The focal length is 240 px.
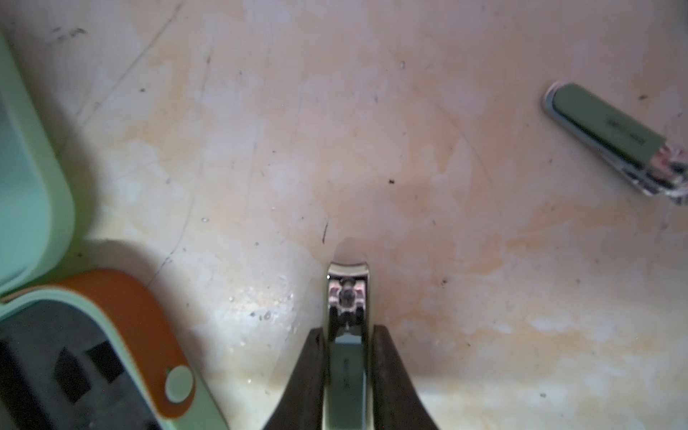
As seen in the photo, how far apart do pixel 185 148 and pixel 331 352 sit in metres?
0.09

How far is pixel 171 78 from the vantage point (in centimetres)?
9.6

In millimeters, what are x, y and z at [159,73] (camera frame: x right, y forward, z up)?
(-74, 96, 53)

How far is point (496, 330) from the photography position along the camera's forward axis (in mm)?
103

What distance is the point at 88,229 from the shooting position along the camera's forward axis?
0.334 ft

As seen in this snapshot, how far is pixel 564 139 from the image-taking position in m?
0.10

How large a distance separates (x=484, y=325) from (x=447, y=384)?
2.9 cm

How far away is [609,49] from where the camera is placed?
0.300 feet

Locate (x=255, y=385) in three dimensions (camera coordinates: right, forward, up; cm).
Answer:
(-3.9, 10.9, -7.1)

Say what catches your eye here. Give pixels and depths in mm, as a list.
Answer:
- held clipper (348,294): 92 mm

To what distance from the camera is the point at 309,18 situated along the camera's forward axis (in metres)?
0.09

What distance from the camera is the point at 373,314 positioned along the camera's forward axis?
0.10 m

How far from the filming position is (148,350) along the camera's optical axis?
0.09m

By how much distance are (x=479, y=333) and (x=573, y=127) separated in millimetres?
84
